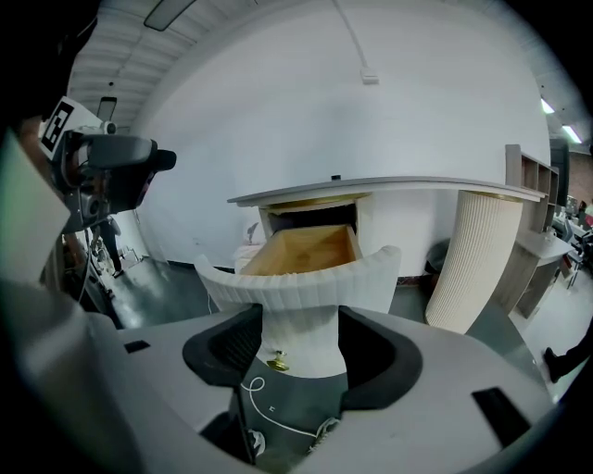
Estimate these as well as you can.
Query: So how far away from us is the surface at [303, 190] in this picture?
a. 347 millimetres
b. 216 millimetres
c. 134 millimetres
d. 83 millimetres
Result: b
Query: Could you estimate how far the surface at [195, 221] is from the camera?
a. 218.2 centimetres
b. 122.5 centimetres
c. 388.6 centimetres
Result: b
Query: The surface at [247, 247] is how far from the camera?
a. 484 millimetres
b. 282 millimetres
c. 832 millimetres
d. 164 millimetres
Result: c
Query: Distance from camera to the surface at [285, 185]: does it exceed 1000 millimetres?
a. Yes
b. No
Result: b
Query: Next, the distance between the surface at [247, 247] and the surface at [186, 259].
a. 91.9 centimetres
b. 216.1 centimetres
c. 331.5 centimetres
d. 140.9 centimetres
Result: d
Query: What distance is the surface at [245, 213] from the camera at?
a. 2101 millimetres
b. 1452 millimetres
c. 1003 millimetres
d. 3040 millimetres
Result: c
